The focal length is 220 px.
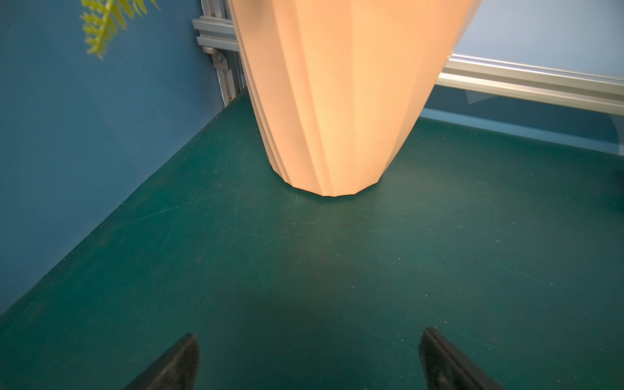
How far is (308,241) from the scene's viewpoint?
0.668 ft

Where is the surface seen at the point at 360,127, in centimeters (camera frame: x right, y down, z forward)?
(3.7, -5.5, 15.6)

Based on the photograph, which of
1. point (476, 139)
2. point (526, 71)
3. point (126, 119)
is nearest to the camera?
point (126, 119)

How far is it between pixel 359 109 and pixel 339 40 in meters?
0.041

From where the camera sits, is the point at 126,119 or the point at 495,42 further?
the point at 495,42

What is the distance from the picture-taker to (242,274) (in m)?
0.182

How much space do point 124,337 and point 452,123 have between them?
0.461 m

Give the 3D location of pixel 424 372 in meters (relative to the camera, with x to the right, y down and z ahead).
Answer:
(0.047, 0.061, 0.088)

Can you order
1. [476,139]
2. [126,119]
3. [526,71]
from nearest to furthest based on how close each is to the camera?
[126,119], [526,71], [476,139]

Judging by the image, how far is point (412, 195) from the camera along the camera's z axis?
0.812 feet

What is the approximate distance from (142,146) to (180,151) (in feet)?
0.133

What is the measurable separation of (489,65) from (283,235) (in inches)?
13.01

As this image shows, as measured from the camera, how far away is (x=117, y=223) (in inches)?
8.10

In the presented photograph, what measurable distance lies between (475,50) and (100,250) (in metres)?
0.475

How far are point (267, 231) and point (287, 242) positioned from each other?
0.022 meters

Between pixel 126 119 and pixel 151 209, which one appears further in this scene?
pixel 126 119

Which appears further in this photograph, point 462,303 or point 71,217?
point 71,217

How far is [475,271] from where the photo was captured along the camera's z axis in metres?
0.195

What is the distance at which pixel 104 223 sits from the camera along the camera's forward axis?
20.5 centimetres

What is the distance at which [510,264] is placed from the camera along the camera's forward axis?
20.1 centimetres

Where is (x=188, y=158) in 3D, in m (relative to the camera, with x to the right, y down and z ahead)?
(-0.146, -0.059, 0.266)

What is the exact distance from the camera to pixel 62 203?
0.676ft

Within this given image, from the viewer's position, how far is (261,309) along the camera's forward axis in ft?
0.546
